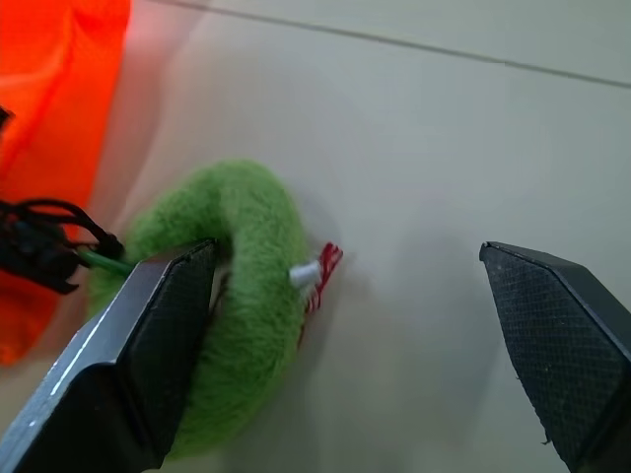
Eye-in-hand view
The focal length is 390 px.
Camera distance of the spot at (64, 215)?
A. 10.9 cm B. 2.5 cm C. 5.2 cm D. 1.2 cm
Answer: A.
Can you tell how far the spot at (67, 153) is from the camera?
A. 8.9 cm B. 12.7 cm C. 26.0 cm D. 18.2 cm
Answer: B.
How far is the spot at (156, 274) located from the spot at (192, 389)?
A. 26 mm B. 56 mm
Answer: A.
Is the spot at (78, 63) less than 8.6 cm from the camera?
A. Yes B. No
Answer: B.
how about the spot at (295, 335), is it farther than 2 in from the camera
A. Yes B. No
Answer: A.
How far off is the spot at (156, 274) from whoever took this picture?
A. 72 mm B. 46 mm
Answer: A.
